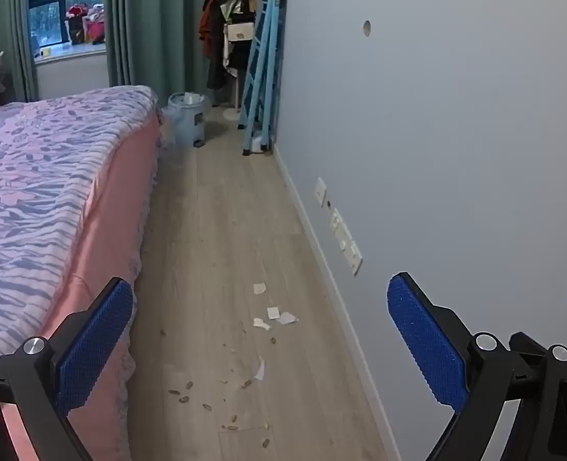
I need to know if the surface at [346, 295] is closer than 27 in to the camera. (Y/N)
N
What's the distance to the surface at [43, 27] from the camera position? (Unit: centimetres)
Relative to the camera, the surface at [43, 27] sits at a depth of 193.5 cm.
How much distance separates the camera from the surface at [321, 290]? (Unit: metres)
From the lens, the surface at [321, 290] is about 1.228 m away.
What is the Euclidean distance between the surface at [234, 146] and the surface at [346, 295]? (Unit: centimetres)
The 3D distance between the surface at [234, 146] and the surface at [346, 295] comes to 128.7 cm.
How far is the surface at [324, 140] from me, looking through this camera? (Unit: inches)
The surface at [324, 140] sits 45.0 in from the camera.
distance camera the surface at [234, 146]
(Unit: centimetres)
Measured from the camera, the surface at [234, 146] is 195.9 cm away.
